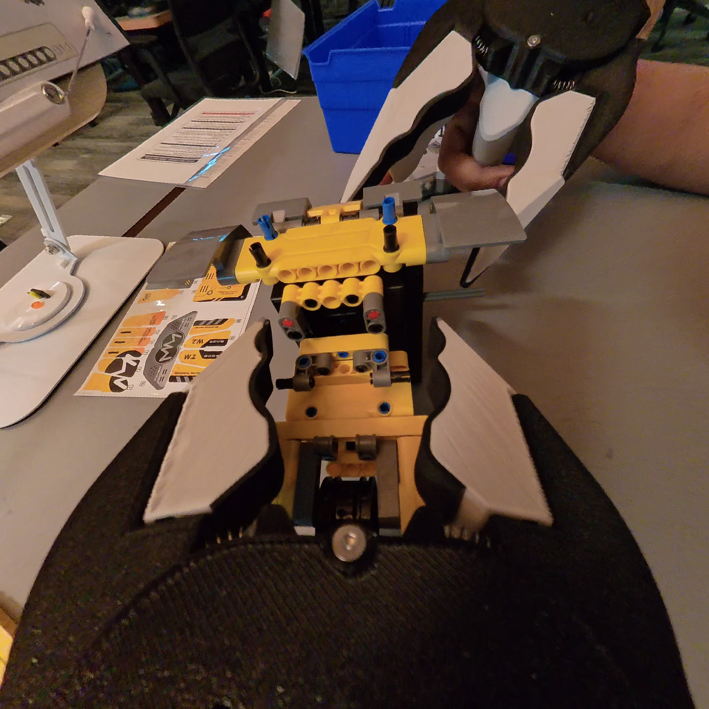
- depth of the spot at pixel x=151, y=291
- 30.0 cm.
- the depth at the spot at pixel x=469, y=177?
- 20.8 cm.
- Work out how far the spot at pixel x=214, y=16 is from the camera's viewpoint.
- 148.5 cm.
- I need to know which of the spot at pixel x=380, y=620 and the spot at pixel x=671, y=22 is farther from the camera.
- The spot at pixel x=671, y=22.
- What's the distance from my viewpoint to the spot at pixel x=196, y=282?
- 29.8 cm.
- Guess how far the spot at pixel x=15, y=188 is from the lens.
- 226.3 cm.
- How long would a straight line from the spot at pixel x=671, y=22 to the spot at pixel x=380, y=620 be?
- 427.6 cm.
